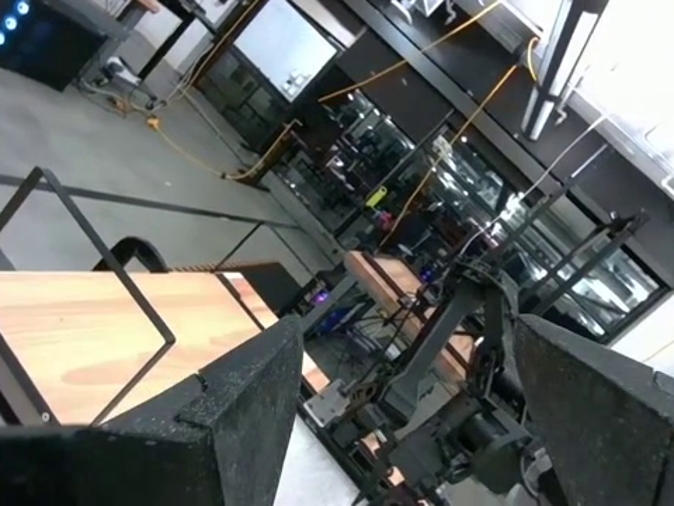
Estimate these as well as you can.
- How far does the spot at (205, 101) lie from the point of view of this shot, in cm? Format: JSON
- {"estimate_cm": 459.8}
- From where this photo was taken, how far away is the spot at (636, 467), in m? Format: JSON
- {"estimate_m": 0.062}
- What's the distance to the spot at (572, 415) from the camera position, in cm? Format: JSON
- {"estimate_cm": 7.8}
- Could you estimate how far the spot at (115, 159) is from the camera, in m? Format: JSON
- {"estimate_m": 3.281}
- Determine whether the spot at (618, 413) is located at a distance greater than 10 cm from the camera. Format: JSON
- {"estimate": false}
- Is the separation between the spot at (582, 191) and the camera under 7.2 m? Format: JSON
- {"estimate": true}
